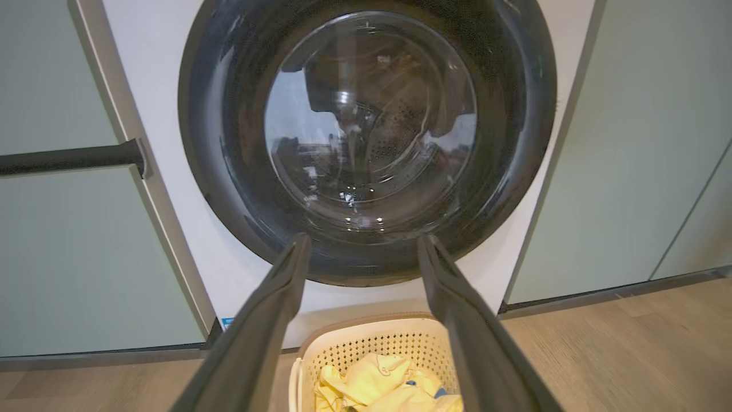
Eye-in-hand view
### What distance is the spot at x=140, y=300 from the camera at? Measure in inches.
About 19.0 in.

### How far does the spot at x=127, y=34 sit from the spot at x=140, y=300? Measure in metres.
They're about 0.426 m apart.

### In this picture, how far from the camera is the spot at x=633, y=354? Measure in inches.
Roughly 24.0 in.

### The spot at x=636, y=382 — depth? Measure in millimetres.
About 554 mm from the camera.

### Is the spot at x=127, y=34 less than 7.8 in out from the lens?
no

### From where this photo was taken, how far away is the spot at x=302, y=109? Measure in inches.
I'd say 15.4 in.

